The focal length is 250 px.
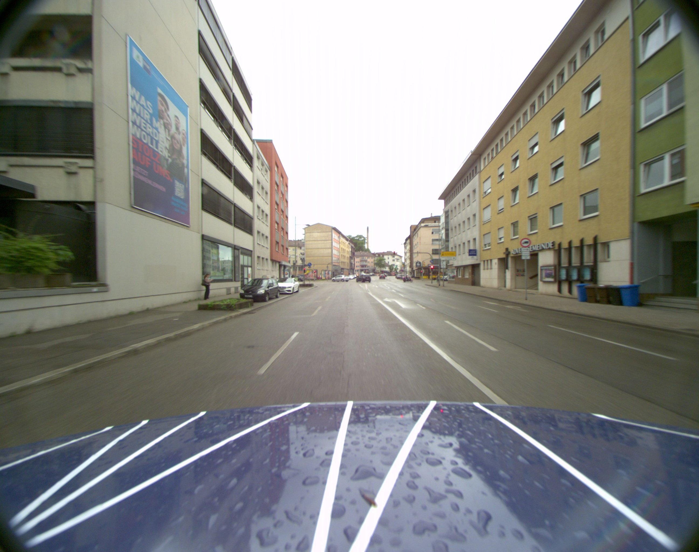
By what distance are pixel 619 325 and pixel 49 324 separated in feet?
57.8

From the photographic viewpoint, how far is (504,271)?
2393 centimetres

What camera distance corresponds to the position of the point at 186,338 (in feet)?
23.3

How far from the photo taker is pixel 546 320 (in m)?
9.37

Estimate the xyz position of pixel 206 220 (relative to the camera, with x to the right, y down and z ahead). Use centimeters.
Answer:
(-921, -369, 1570)

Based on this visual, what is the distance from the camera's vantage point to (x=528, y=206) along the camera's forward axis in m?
19.0

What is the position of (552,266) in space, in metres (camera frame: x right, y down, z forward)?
(13.47, -0.78, 16.41)

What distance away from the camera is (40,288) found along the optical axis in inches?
268

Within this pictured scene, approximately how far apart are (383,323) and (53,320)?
9747 millimetres

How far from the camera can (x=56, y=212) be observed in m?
7.71

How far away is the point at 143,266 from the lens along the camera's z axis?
1045cm

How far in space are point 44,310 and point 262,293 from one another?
28.4 feet

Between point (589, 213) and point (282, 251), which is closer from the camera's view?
point (589, 213)

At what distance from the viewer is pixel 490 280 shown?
25.9 meters

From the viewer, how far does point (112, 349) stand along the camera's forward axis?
5.71 meters

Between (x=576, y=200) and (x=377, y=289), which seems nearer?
(x=576, y=200)

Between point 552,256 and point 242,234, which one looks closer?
point 552,256

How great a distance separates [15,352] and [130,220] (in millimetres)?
6055

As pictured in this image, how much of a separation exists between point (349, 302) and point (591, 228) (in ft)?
45.8

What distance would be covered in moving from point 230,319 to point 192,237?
7391 mm

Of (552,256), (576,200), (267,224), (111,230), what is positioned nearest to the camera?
(111,230)

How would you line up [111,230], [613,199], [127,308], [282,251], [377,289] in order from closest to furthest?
[111,230]
[127,308]
[613,199]
[377,289]
[282,251]

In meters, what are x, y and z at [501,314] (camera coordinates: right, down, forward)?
(6.42, 1.52, 10.47)
